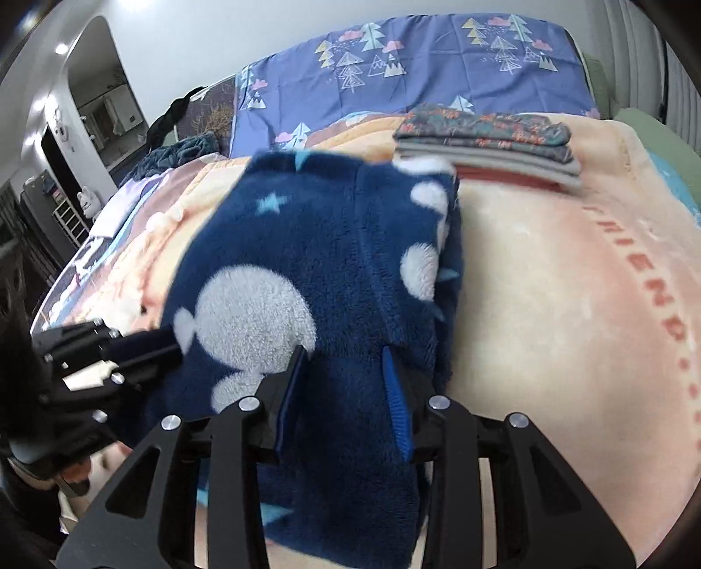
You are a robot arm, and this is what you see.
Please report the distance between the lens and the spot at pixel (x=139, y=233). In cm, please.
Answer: 62.8
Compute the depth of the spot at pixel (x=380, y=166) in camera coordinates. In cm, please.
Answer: 20.5
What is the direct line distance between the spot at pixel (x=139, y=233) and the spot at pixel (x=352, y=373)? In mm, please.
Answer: 841
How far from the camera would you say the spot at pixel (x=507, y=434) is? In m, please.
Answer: 0.059
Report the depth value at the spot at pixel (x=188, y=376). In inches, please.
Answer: 4.6
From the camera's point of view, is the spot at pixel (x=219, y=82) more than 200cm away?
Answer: no
